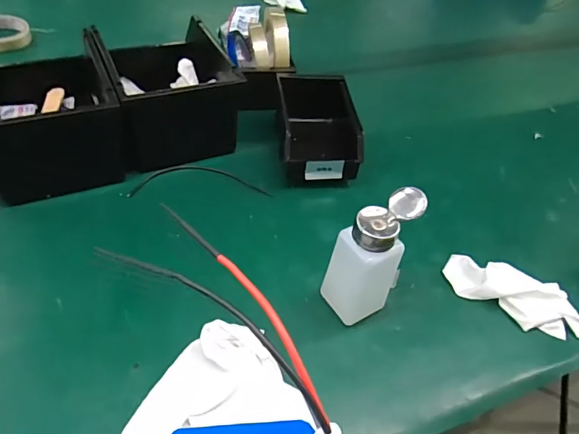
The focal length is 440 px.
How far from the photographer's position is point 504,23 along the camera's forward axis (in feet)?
4.104

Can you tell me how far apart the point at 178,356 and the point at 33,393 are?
124mm

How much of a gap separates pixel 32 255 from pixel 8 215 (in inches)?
2.72

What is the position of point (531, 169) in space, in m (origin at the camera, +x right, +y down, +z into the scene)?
(0.359, -0.071, 0.650)

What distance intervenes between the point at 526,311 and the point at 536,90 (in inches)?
22.33

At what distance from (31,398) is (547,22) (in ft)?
4.784

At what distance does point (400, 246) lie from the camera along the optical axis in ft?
1.325

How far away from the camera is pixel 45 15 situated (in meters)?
0.824

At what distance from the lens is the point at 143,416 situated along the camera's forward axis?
0.378 meters

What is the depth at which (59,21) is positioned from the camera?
812 mm

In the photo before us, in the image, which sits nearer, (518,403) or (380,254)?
(380,254)

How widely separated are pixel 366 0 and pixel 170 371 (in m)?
1.112

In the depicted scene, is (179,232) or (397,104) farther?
(397,104)

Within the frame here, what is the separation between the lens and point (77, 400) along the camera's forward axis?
381 millimetres

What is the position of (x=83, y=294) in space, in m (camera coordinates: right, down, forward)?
(-0.212, 0.079, 0.450)

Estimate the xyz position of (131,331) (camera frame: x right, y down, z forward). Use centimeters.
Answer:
(-15.5, 11.2, 42.9)

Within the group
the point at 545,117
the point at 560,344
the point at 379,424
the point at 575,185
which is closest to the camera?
the point at 379,424

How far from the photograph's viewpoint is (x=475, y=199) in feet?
1.940

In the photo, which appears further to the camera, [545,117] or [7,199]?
[545,117]

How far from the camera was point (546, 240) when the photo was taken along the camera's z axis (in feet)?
1.870

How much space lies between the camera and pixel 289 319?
1.510 feet

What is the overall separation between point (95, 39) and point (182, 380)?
0.445 meters

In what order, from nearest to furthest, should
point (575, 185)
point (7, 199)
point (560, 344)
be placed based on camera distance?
point (560, 344) < point (7, 199) < point (575, 185)
